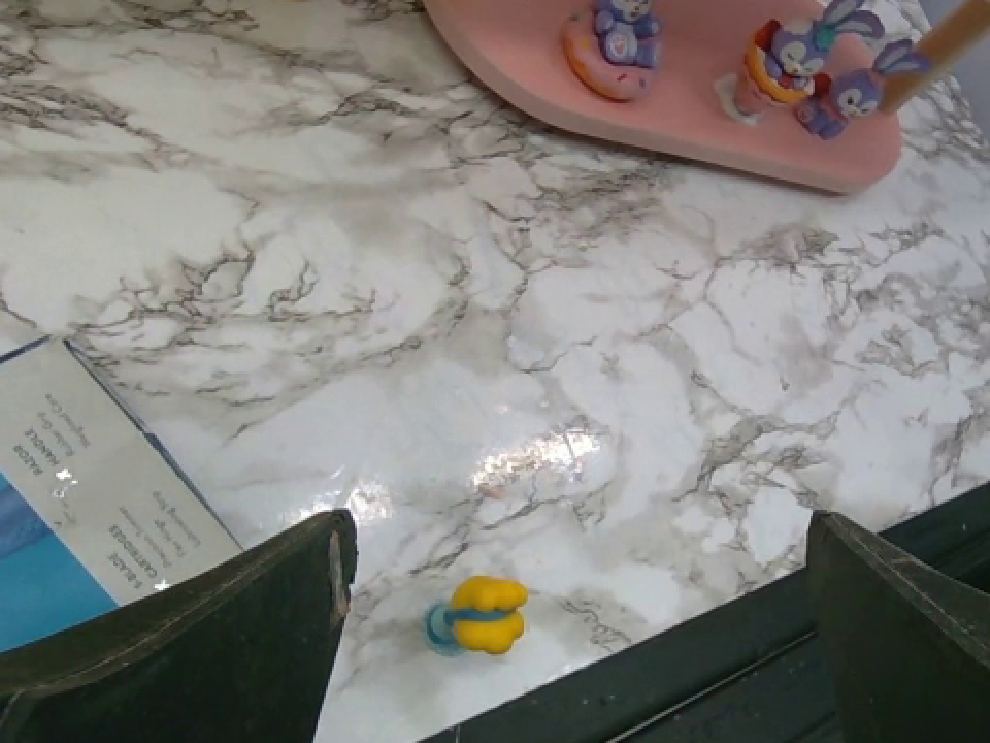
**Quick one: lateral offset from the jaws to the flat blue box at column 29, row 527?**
Left by 18.3 centimeters.

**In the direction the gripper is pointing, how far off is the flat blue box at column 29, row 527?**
6.2 centimeters.

